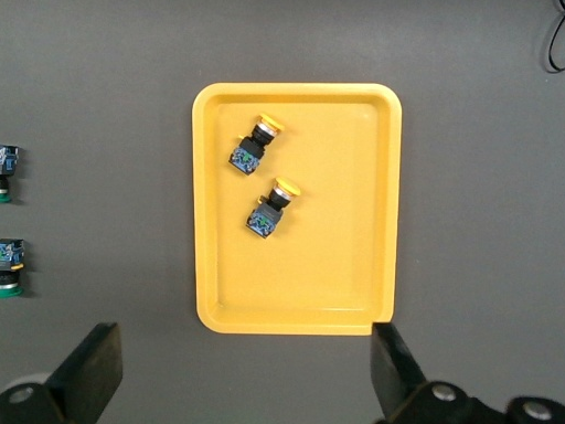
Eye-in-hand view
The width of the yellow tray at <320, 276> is 26.9 cm.
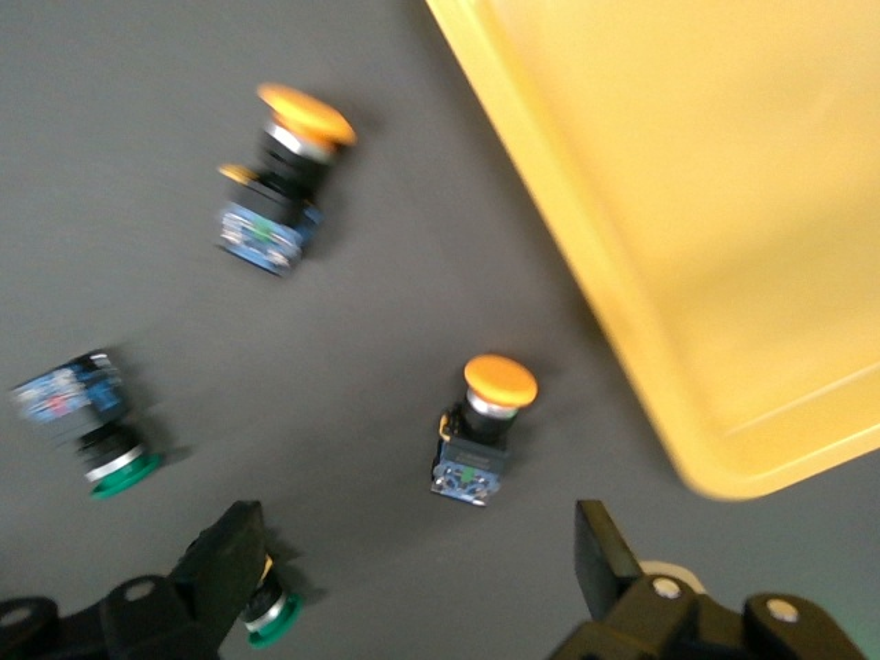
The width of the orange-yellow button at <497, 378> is 3.8 cm.
